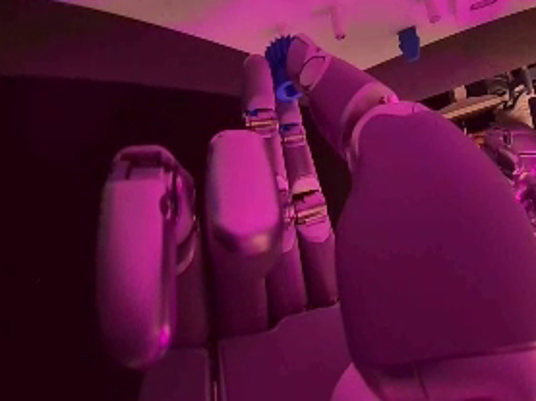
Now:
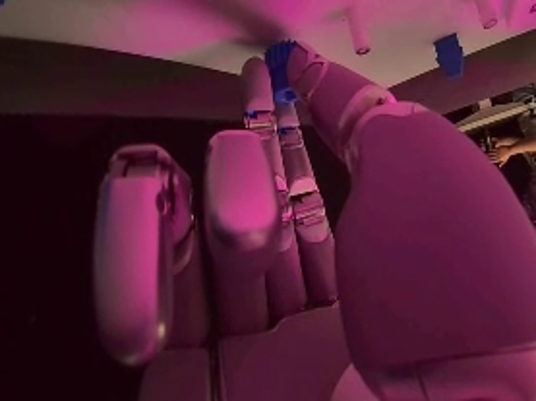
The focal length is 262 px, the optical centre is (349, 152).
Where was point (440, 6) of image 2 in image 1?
[398, 6]
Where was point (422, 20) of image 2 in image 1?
[384, 15]
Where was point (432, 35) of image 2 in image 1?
[395, 27]
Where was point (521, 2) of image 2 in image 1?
[461, 3]
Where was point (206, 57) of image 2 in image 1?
[227, 37]
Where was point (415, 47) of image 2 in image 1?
[381, 36]
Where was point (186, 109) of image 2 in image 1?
[198, 81]
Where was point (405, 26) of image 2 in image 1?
[372, 20]
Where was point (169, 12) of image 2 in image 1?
[212, 3]
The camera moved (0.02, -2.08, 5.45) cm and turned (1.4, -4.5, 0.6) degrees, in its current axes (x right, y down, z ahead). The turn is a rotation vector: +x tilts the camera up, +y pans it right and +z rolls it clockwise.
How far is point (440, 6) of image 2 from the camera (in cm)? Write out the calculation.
Same point in image 1: (398, 6)
Lens distortion: too large to triangulate
Depth by eye ≈ 13.7 cm
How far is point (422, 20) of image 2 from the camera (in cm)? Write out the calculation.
Same point in image 1: (384, 15)
Lens distortion: too large to triangulate
Depth by eye ≈ 14.8 cm
